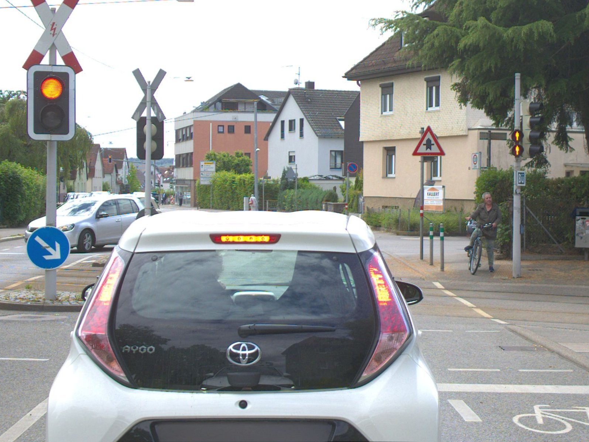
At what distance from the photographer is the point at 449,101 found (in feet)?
172

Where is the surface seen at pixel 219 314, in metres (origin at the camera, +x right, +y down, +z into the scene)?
(-0.30, 0.37, 5.04)

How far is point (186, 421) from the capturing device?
16.2 feet

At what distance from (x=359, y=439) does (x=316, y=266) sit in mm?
739

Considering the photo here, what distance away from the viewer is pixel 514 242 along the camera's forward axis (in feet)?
94.2

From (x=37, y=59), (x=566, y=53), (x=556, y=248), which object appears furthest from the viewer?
(x=556, y=248)

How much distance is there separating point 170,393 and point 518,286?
63.6 feet

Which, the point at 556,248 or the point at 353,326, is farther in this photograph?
the point at 556,248

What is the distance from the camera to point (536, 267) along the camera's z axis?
27.2 meters

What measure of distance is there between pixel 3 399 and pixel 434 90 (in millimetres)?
44977

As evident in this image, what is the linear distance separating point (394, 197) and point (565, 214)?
28764 mm

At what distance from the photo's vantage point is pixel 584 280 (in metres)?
24.7

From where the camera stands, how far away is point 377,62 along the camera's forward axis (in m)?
57.7

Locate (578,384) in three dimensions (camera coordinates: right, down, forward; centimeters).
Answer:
(250, 142, 1106)

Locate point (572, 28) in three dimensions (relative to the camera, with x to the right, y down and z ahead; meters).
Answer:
(5.75, -3.95, 26.06)

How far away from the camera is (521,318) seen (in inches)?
723

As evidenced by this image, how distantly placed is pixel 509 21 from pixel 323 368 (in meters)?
22.1

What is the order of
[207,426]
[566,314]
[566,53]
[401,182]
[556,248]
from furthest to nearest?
1. [401,182]
2. [556,248]
3. [566,53]
4. [566,314]
5. [207,426]

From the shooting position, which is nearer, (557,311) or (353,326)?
(353,326)

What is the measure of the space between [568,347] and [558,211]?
20.1m

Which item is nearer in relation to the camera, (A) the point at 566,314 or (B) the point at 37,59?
(B) the point at 37,59

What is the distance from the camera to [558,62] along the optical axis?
86.3 ft

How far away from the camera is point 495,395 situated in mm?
10321
